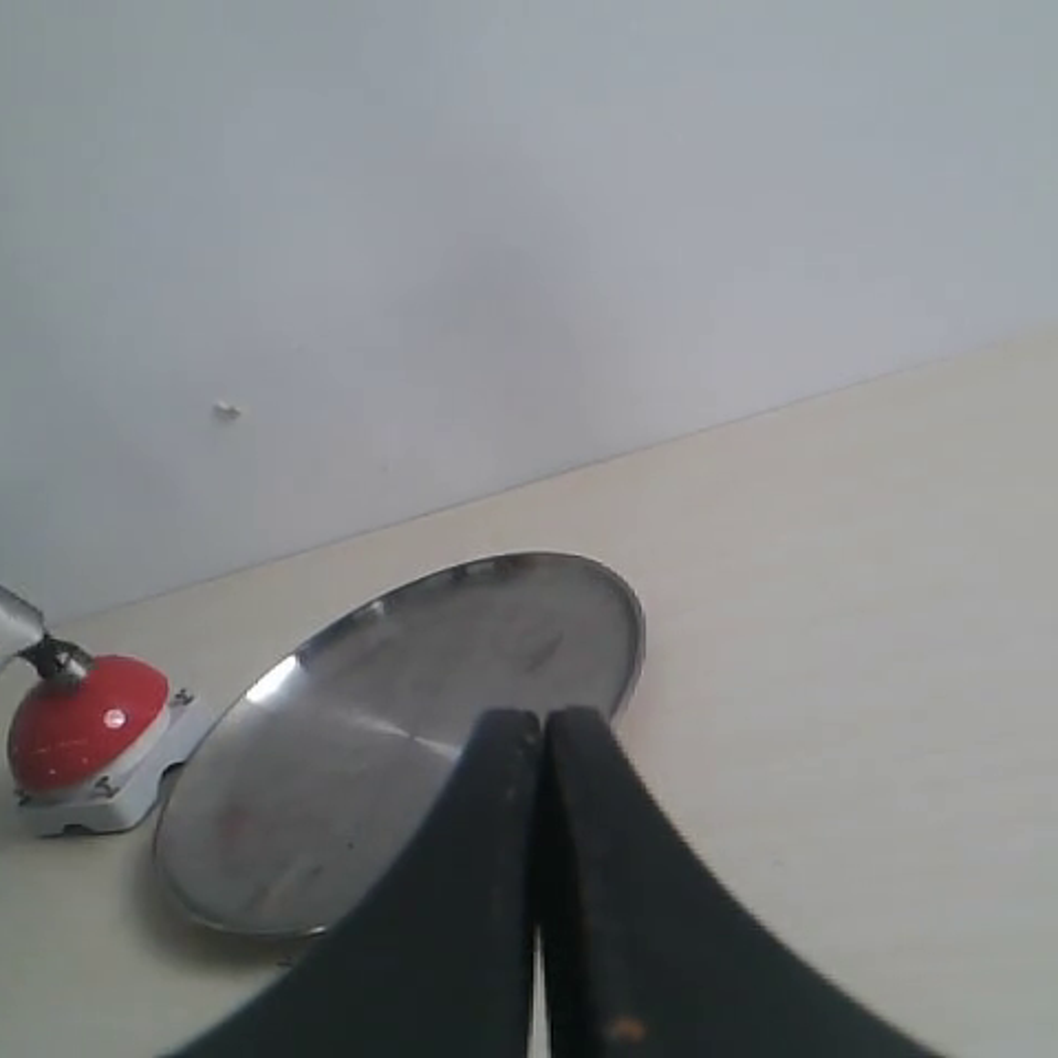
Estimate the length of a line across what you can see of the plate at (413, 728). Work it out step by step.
Actual size ≈ 25.4 cm
Opposite edges: (173, 891), (606, 568)
Size in pixels = √((606 - 173)² + (891 - 568)²) = 540 px
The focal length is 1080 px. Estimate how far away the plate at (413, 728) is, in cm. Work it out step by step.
Depth = focal length × actual size / size in pixels = 1080 × 25.4 / 540 = 50.8 cm
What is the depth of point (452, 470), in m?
0.761
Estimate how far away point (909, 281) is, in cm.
63.6
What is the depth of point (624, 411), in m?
0.712
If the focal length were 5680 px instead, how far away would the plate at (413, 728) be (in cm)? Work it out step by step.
Depth = focal length × actual size / size in pixels = 5680 × 25.4 / 540 = 267.2 cm
